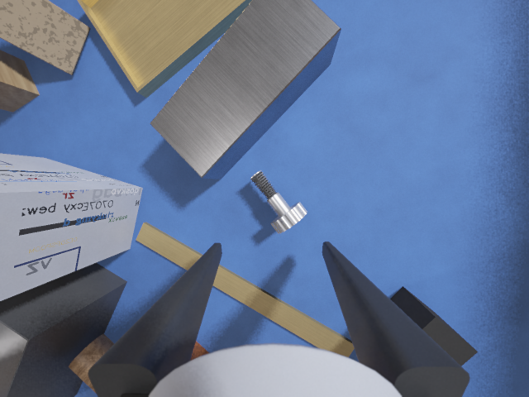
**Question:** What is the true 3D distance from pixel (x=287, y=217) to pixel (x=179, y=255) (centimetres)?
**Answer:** 11.0 centimetres.

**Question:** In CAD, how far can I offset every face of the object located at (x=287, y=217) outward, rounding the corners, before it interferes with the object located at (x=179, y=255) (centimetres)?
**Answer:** 5.6 centimetres.

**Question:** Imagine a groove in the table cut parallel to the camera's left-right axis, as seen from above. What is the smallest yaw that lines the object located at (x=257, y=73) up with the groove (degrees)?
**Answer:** 45 deg.

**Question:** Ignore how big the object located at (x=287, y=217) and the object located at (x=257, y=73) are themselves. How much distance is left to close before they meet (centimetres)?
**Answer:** 2.0 centimetres.

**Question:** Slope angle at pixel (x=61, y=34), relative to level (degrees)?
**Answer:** 44 deg.

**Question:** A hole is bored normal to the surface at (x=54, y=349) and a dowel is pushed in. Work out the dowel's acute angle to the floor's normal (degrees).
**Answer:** 90 deg.

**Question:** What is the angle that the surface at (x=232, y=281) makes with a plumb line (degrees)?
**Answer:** 90 deg.

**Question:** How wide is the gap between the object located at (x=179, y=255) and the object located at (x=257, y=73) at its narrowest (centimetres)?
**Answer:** 7.0 centimetres.

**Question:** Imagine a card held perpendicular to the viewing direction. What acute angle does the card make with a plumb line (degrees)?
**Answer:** 81 deg.

